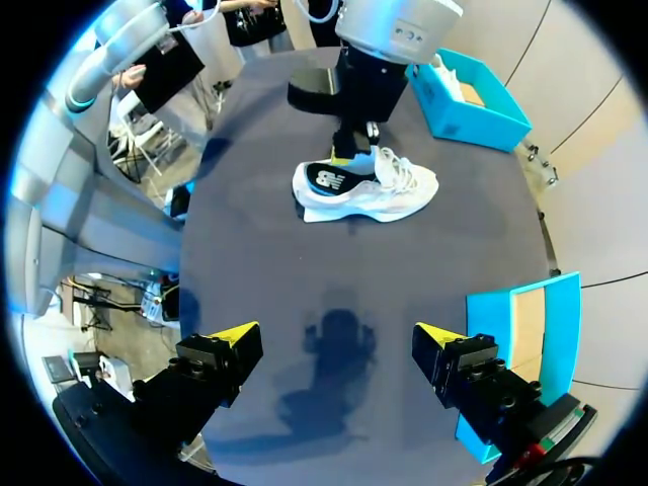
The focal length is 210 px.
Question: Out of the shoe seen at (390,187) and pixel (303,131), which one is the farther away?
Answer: pixel (303,131)

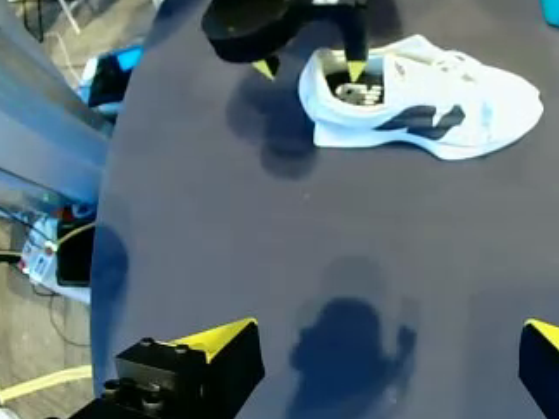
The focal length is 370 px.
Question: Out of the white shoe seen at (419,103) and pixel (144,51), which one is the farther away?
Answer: pixel (144,51)

